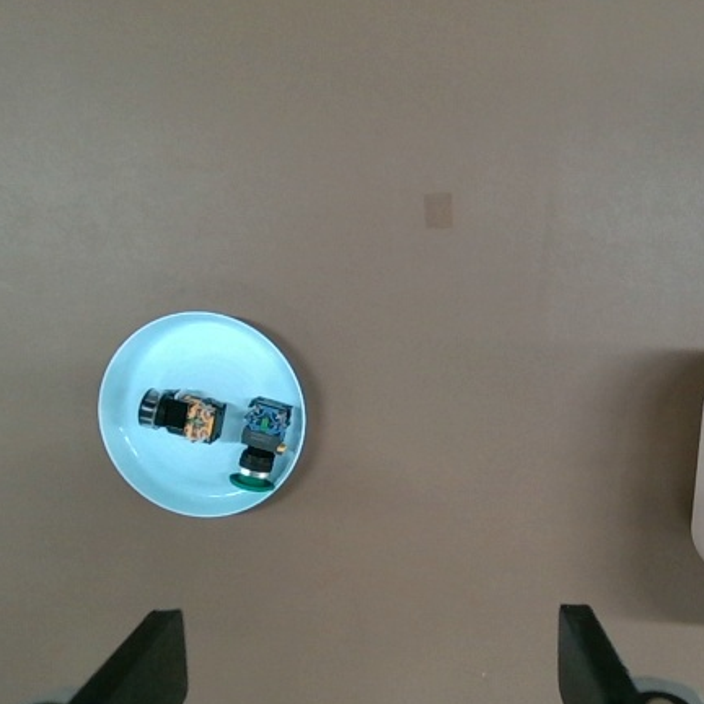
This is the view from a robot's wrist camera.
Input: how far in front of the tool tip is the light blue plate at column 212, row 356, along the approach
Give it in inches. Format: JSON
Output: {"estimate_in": 16.1}
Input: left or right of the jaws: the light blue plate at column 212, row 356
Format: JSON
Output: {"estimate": "left"}
